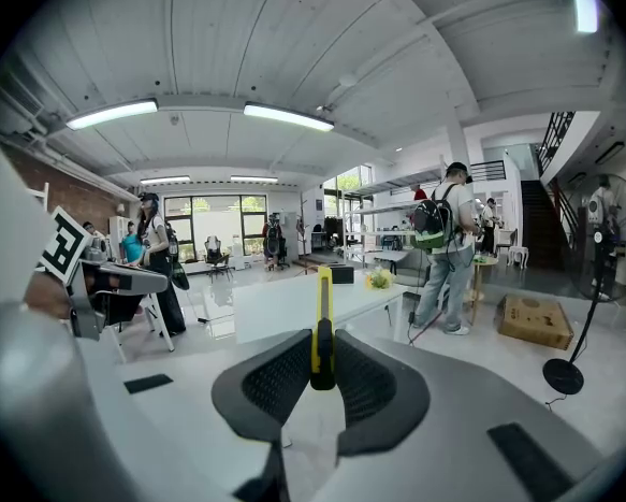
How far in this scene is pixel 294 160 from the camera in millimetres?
3794

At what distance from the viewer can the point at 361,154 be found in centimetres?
325.0

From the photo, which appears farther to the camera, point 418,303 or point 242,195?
point 242,195

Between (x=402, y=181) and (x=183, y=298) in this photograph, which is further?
(x=183, y=298)

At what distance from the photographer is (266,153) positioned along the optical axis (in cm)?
327.0

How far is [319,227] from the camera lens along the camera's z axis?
645.4 cm

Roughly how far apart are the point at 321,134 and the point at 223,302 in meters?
3.514

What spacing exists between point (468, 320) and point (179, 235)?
7.165 meters

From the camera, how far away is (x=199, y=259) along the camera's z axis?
16.204 ft

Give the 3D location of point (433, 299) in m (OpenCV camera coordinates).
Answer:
(1.239, 0.502, 1.383)

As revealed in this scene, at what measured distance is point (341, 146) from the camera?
3.126 meters

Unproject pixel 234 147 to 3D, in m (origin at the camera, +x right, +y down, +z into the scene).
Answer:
(-1.605, -2.070, 2.831)

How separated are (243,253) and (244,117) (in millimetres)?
4384

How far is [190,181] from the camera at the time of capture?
13.919 feet

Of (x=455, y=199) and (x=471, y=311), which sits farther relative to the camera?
(x=471, y=311)

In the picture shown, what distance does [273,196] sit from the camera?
18.909 ft

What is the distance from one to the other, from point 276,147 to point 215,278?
3.645 metres

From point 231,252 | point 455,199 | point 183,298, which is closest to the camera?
point 455,199

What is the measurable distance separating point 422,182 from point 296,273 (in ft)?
11.619

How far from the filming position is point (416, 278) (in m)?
1.770

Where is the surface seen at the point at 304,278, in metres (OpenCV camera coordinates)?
(-0.057, 0.182, 1.050)

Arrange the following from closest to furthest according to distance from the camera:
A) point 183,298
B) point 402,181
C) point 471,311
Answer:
point 471,311 < point 402,181 < point 183,298

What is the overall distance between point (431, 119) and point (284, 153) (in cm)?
287.4
